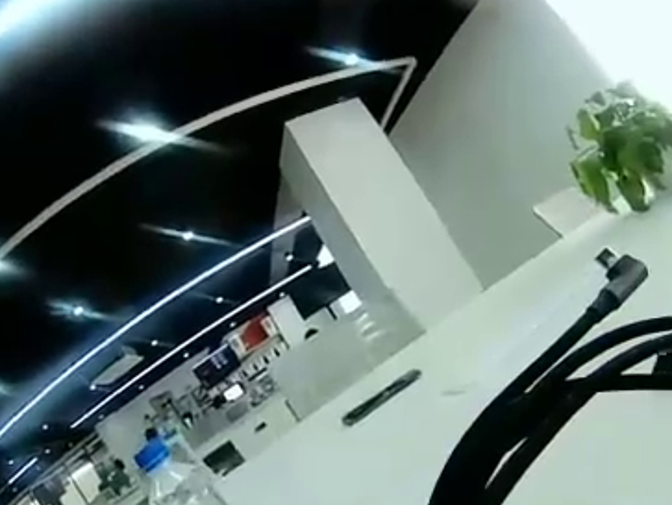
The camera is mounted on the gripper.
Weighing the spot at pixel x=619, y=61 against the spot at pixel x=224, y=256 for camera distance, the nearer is the spot at pixel x=619, y=61.
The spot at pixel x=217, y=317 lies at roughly 5.35 m from the camera.
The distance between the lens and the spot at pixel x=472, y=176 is 3.49 m.
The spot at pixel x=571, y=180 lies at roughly 2.52 m from the camera.
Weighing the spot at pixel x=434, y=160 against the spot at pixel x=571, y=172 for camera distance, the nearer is the spot at pixel x=571, y=172.
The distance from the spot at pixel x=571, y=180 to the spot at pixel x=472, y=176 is 1.08 m.
